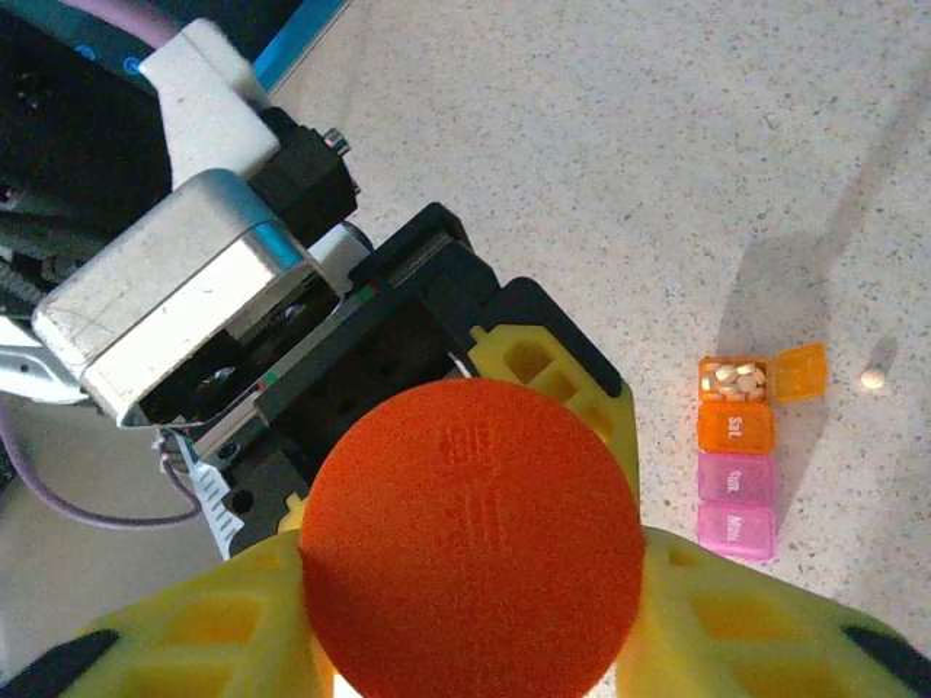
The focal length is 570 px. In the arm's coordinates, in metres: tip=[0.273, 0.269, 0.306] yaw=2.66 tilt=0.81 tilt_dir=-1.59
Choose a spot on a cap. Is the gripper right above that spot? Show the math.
Cap: at (470, 560)
Going straight down, the gripper lands at: (476, 566)
Gap right in the image ≈ 0.007 m
Gap up in the image ≈ 0.002 m
Image right, in the arm's axes = (cos(yaw), sin(yaw)) = (cos(2.66), sin(2.66)) = (-0.886, 0.463)
Image up, in the arm's axes = (-sin(yaw), cos(yaw)) = (-0.463, -0.886)
Move = gap right × image right + gap up × image up = 0.007 × (-0.886, 0.463) + 0.002 × (-0.463, -0.886) = (-0.007, 0.001) m
New position = tip + move = (0.273, 0.269) + (-0.007, 0.001) = (0.266, 0.270) m
Length of the move = √((-0.007)² + 0.001²) = 0.007 m
Lined up (within 0.02 m)? 0.007 < 0.02, so yes
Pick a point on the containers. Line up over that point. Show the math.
Containers: at (735, 463)
Going straight down, the gripper lands at: (476, 566)
Gap right in the image ≈ 0.036 m
Gap up in the image ≈ 0.029 m
Image right, in the arm's axes = (cos(yaw), sin(yaw)) = (cos(2.66), sin(2.66)) = (-0.886, 0.463)
Image up, in the arm's axes = (-sin(yaw), cos(yaw)) = (-0.463, -0.886)
Move = gap right × image right + gap up × image up = 0.036 × (-0.886, 0.463) + 0.029 × (-0.463, -0.886) = (-0.045, -0.009) m
New position = tip + move = (0.273, 0.269) + (-0.045, -0.009) = (0.228, 0.260) m
Length of the move = √((-0.045)² + (-0.009)²) = 0.046 m
Lined up before moving (within 0.02 m)? 0.046 ≥ 0.02, so no
